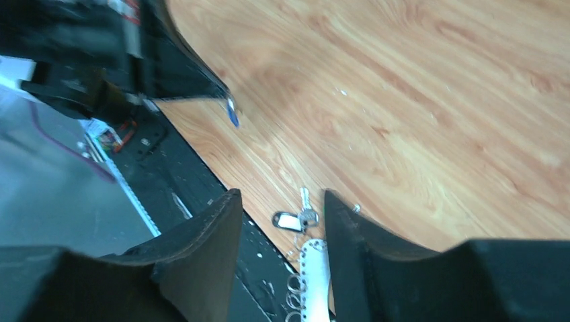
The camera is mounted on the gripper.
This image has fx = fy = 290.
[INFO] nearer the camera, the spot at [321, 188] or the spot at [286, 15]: the spot at [321, 188]
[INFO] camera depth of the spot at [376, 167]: 36.2 centimetres
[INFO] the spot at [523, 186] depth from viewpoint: 31.2 centimetres
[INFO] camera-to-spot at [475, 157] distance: 33.2 centimetres
